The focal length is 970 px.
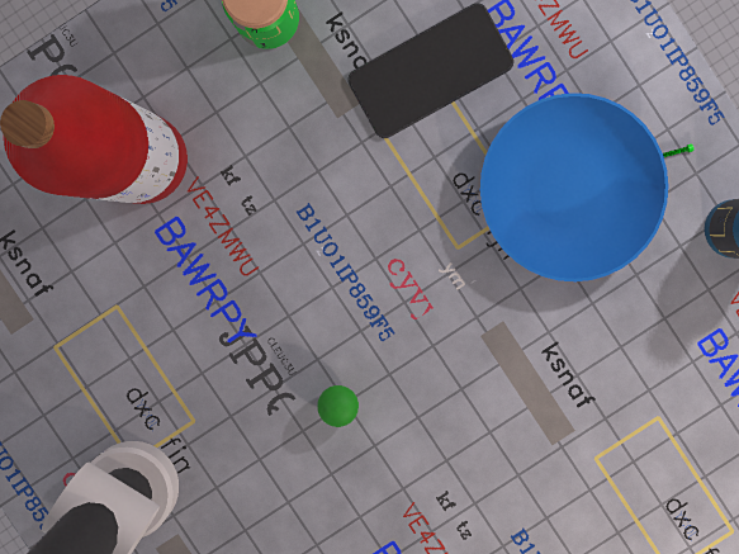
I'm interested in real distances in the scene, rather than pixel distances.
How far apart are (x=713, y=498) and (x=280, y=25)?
2.012 ft

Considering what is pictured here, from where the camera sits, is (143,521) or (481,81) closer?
(143,521)

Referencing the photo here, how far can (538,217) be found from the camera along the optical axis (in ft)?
3.082

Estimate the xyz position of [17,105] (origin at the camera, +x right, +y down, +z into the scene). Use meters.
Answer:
(-0.229, -0.111, 0.636)

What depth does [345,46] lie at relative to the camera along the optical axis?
3.080ft

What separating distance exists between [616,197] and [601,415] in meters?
0.213

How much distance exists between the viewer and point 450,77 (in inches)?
36.63

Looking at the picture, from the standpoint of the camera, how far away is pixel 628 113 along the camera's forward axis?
0.898m

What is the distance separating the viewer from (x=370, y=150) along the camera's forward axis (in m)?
0.943

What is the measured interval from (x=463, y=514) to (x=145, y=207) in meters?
0.432

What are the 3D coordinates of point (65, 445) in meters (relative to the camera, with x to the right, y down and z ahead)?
(-0.299, 0.165, 0.962)

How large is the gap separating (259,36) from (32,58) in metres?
0.238

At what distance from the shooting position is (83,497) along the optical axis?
82.4 cm

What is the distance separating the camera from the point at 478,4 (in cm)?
92.7

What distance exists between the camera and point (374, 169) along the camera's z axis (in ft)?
3.097

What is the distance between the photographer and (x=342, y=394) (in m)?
0.921

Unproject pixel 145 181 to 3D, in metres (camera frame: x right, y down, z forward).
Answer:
(-0.189, -0.080, 0.824)

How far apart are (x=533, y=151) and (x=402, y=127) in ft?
0.420

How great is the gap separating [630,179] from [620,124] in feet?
0.177
